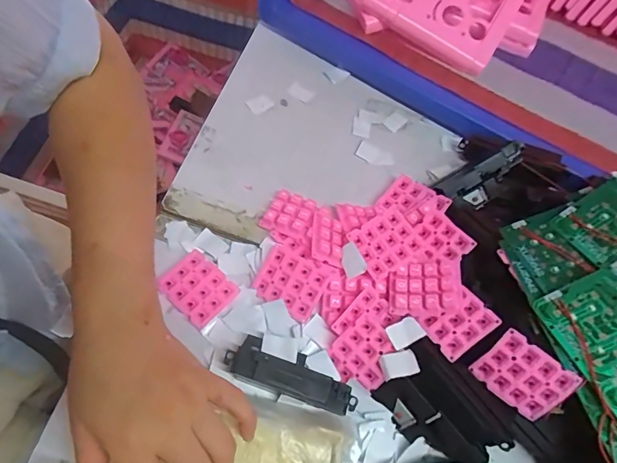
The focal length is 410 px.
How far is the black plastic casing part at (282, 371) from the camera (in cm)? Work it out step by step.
Opposite edges: (233, 351), (353, 410)
Actual size ≈ 10.8 cm
Apparent size = √((353 − 233)² + (410 − 351)²) = 134 px
Distance = focal length × actual size / apparent size = 410 × 10.8 / 134 = 33.0 cm
